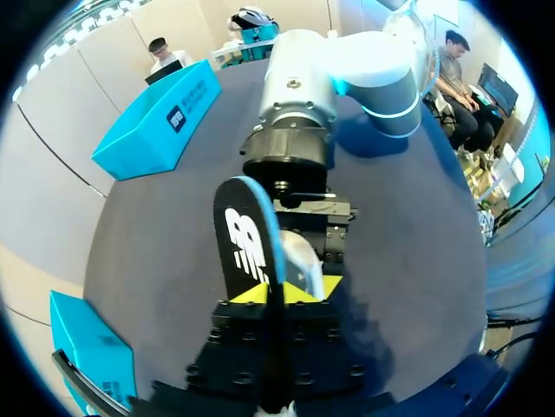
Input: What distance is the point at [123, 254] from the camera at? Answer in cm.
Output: Roughly 29.8 centimeters
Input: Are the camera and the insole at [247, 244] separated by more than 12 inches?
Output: No
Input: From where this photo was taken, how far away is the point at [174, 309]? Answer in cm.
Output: Roughly 22.9 centimeters
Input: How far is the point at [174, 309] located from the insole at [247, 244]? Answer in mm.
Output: Roughly 221 millimeters
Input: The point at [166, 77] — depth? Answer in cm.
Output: Roughly 43.7 centimeters
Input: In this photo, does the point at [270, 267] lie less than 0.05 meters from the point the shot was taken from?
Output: No
